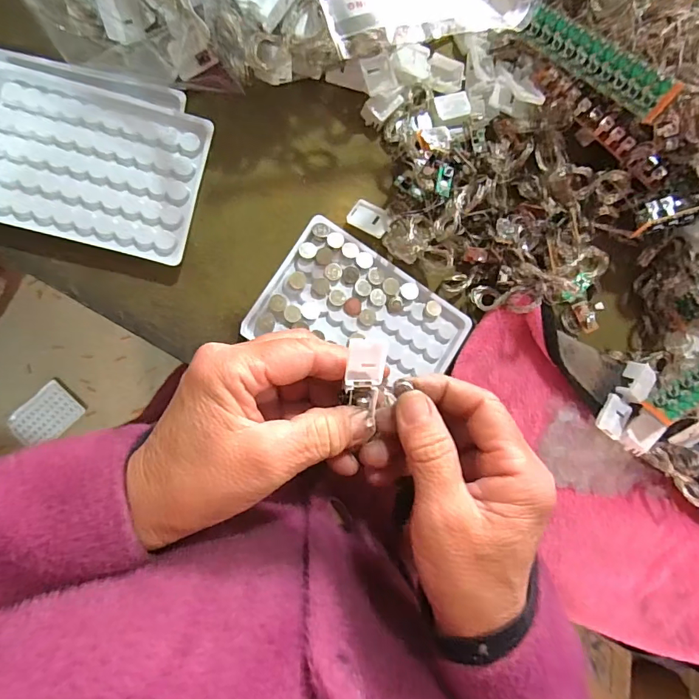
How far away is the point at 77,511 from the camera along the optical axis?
187mm

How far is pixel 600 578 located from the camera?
1.055 ft

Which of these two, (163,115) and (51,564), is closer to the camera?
(51,564)

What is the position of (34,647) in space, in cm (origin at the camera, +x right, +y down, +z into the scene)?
(-10.5, 9.9, 15.1)

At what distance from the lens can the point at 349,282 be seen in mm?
298

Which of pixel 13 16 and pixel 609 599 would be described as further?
pixel 609 599

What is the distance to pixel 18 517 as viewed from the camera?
185mm

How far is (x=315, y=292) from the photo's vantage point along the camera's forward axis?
0.30 m

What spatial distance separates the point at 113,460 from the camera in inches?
7.86

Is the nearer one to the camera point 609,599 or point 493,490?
point 493,490

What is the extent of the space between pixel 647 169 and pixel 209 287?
306 mm

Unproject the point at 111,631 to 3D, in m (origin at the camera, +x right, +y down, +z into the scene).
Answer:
(-0.084, 0.099, 0.158)

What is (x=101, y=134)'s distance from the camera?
27.3 cm

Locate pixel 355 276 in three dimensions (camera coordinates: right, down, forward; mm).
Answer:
(4, -48, 297)

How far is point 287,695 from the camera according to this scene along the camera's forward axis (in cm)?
17.0

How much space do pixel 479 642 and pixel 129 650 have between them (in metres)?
0.15

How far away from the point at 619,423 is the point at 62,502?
33.6cm

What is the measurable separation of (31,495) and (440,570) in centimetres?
18.0

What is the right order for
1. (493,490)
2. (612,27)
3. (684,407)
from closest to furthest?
(493,490) → (612,27) → (684,407)

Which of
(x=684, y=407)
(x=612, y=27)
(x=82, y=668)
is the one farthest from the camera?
(x=684, y=407)

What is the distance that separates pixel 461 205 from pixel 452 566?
0.21 m

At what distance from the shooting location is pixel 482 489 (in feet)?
0.71

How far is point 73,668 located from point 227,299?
0.654 feet
